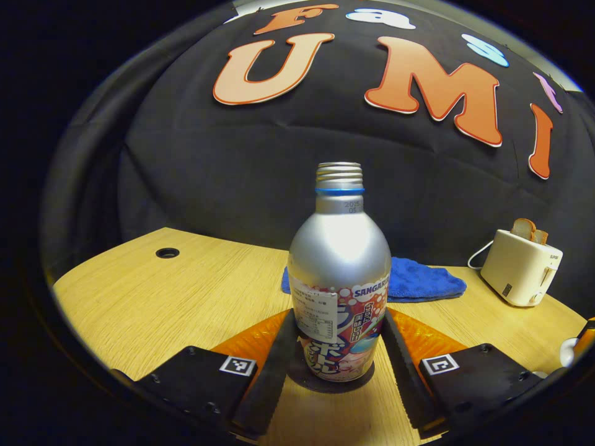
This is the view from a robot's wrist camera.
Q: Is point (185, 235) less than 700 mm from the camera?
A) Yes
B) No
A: A)
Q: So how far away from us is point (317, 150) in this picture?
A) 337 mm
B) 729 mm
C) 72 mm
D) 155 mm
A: A)
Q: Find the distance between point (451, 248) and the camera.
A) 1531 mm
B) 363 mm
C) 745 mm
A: B)
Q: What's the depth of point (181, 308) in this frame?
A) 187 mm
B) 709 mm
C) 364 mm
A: A)
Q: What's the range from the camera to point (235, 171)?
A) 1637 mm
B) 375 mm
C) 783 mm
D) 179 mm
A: B)
